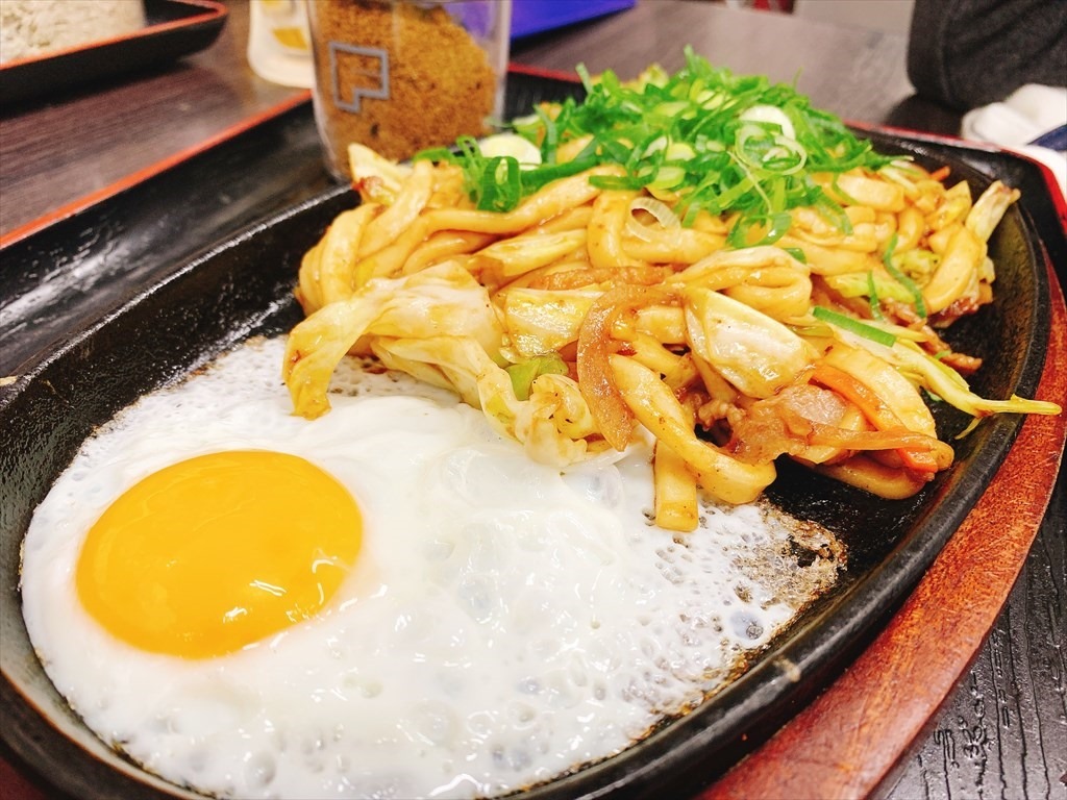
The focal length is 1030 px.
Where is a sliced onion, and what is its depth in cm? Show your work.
Pixel: (601, 353)
Edge pixels: (605, 439), (618, 286)
Size in pixels = √((618 - 605)² + (439 - 286)²) = 154 px
Actual size ≈ 2.7 cm
Depth = focal length · actual size / size in pixels = 1030 · 2.7 / 154 = 18.1 cm
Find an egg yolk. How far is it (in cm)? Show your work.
Pixel: (219, 552)
Edge pixels: (78, 593), (357, 509)
Size in pixels = √((357 - 78)² + (593 - 509)²) = 291 px
Actual size ≈ 4.4 cm
Depth = focal length · actual size / size in pixels = 1030 · 4.4 / 291 = 15.6 cm
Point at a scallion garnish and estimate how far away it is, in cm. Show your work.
Pixel: (685, 146)
Edge pixels: (419, 156), (890, 159)
Size in pixels = √((890 - 419)² + (159 - 156)²) = 471 px
Actual size ≈ 10.8 cm
Depth = focal length · actual size / size in pixels = 1030 · 10.8 / 471 = 23.6 cm
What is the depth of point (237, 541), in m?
0.157
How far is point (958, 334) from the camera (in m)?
0.232
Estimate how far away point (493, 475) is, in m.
0.172
